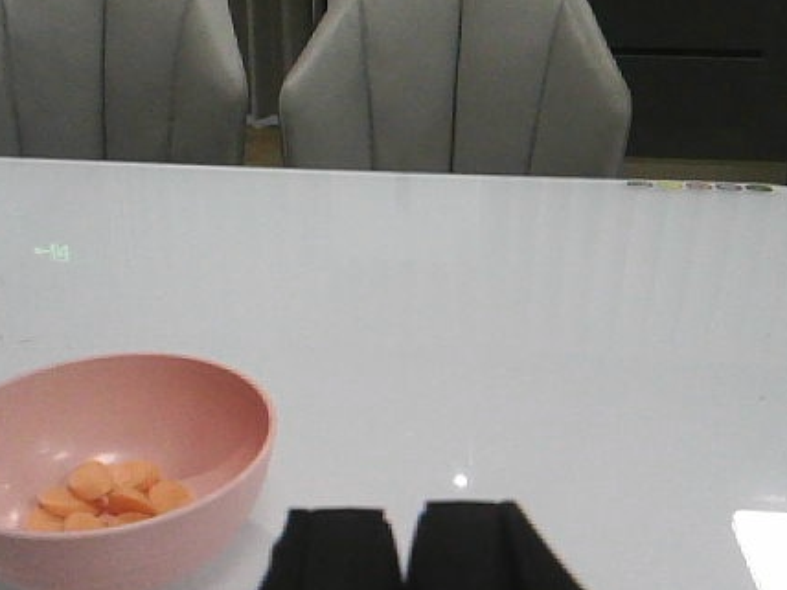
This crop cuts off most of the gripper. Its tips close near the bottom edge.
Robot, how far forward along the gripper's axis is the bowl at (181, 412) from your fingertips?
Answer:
28.2cm.
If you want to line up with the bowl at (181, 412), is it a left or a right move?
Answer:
Left.
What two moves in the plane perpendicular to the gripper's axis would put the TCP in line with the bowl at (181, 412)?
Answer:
Left 9.9cm, down 11.4cm.
